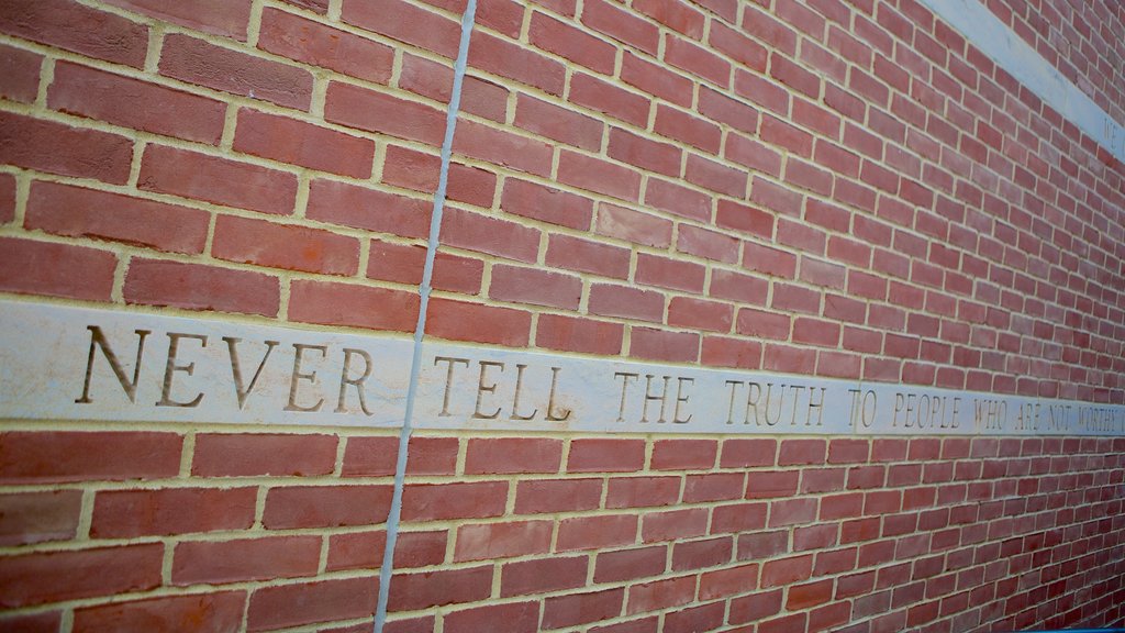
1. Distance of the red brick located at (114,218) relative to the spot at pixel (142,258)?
5.0 cm.
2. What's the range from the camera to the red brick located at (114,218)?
84.1 cm.
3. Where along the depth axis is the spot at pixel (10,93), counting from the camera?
79.2 cm.
